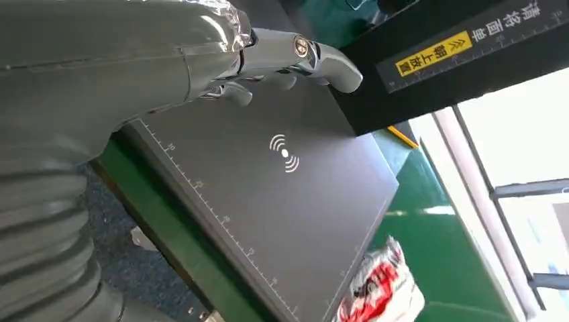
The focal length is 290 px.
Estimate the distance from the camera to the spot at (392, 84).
450 millimetres
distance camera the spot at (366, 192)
504 millimetres
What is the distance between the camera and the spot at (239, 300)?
338 millimetres
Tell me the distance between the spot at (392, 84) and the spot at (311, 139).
155 millimetres
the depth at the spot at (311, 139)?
447 millimetres
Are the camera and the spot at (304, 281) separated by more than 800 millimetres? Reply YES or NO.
NO
